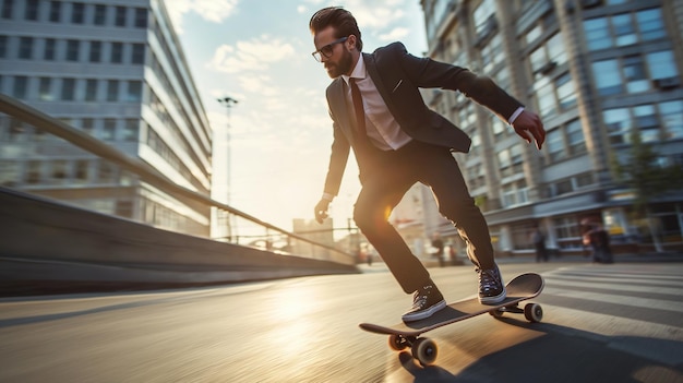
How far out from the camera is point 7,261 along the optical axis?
350 cm

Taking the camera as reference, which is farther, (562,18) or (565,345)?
(562,18)

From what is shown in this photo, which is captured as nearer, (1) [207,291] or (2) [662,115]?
(1) [207,291]

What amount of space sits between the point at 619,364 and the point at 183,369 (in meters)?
1.56

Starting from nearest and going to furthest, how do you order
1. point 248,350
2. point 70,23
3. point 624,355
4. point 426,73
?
point 624,355
point 248,350
point 426,73
point 70,23

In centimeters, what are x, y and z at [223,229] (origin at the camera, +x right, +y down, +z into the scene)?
(-272, 88, 808)

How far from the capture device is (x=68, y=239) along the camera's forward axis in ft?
13.7

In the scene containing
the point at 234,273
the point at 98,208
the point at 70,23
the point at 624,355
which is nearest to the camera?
the point at 624,355

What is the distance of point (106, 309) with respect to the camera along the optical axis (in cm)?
298

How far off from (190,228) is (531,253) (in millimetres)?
30562

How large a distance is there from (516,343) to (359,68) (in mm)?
1695

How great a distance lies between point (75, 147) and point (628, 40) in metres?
30.1

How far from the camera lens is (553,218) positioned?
27.3m

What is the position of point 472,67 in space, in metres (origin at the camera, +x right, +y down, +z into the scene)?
(13.20, -12.48, 35.28)

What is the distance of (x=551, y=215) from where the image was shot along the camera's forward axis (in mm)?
26359

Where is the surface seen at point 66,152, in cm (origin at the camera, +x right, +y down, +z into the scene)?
(-350, -50, 447)

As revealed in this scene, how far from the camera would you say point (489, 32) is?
32.7 m

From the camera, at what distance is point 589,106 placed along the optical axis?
22.9 m

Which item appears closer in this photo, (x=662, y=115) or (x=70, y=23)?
(x=662, y=115)

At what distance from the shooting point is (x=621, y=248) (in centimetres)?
2169

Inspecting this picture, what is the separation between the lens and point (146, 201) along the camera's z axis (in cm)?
551

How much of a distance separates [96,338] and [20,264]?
2.61 meters

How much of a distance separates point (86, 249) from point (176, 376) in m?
3.97
